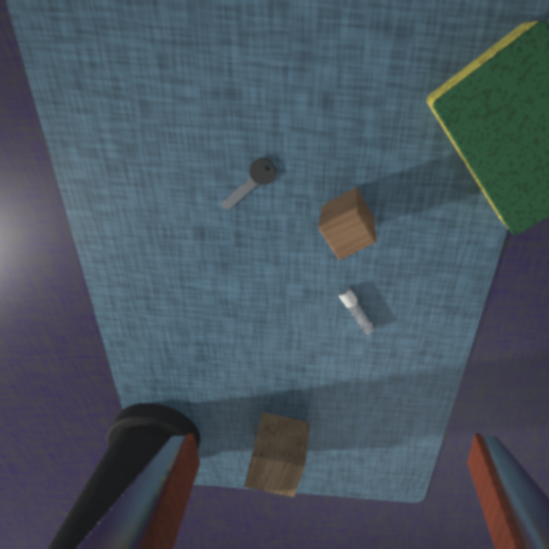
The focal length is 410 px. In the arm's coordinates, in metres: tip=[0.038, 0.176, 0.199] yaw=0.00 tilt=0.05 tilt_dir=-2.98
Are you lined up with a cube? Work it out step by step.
Cube: pixel (278, 455)
Spot straight below the gripper: (346, 216)
Error right in the picture ≈ -0.059 m
Error up in the picture ≈ -0.233 m
Picture right, in the arm's axes = (cos(yaw), sin(yaw)) = (cos(0.00), sin(0.00)) = (1.000, 0.000)
Picture up, in the arm's axes = (-sin(yaw), cos(yaw)) = (0.000, 1.000)
Move = error right × picture right + error up × picture up = -0.059 × (1.000, 0.000) + (-0.233) × (0.000, 1.000) = (-0.059, -0.233) m
Goal = tip + move = (0.038, 0.176) + (-0.059, -0.233) = (-0.021, -0.057) m
Distance to move = √((-0.059)² + (-0.233)²) = 0.240 m
Lined up (within 0.02 m)? 0.240 ≥ 0.02, so no
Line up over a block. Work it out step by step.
Block: pixel (348, 223)
Spot straight below the gripper: (346, 216)
Error right in the picture ≈ 0.001 m
Error up in the picture ≈ -0.005 m
Picture right, in the arm's axes = (cos(yaw), sin(yaw)) = (cos(0.00), sin(0.00)) = (1.000, 0.000)
Picture up, in the arm's axes = (-sin(yaw), cos(yaw)) = (0.000, 1.000)
Move = error right × picture right + error up × picture up = 0.001 × (1.000, 0.000) + (-0.005) × (0.000, 1.000) = (0.001, -0.005) m
Goal = tip + move = (0.038, 0.176) + (0.001, -0.005) = (0.039, 0.171) m
Distance to move = √(0.001² + (-0.005)²) = 0.005 m
Already lined up (within 0.02 m)? 0.005 < 0.02, so yes
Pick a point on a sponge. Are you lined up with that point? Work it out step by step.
Sponge: pixel (523, 127)
Spot straight below the gripper: (346, 216)
Error right in the picture ≈ 0.101 m
Error up in the picture ≈ 0.050 m
Picture right, in the arm's axes = (cos(yaw), sin(yaw)) = (cos(0.00), sin(0.00)) = (1.000, 0.000)
Picture up, in the arm's axes = (-sin(yaw), cos(yaw)) = (0.000, 1.000)
Move = error right × picture right + error up × picture up = 0.101 × (1.000, 0.000) + 0.050 × (0.000, 1.000) = (0.101, 0.050) m
Goal = tip + move = (0.038, 0.176) + (0.101, 0.050) = (0.139, 0.226) m
Distance to move = √(0.101² + 0.050²) = 0.113 m
Lined up (within 0.02 m)? 0.113 ≥ 0.02, so no
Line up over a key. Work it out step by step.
Key: pixel (255, 179)
Spot straight below the gripper: (346, 216)
Error right in the picture ≈ -0.064 m
Error up in the picture ≈ 0.011 m
Picture right, in the arm's axes = (cos(yaw), sin(yaw)) = (cos(0.00), sin(0.00)) = (1.000, 0.000)
Picture up, in the arm's axes = (-sin(yaw), cos(yaw)) = (0.000, 1.000)
Move = error right × picture right + error up × picture up = -0.064 × (1.000, 0.000) + 0.011 × (0.000, 1.000) = (-0.064, 0.011) m
Goal = tip + move = (0.038, 0.176) + (-0.064, 0.011) = (-0.026, 0.187) m
Distance to move = √((-0.064)² + 0.011²) = 0.065 m
Already lined up (within 0.02 m)? 0.065 ≥ 0.02, so no
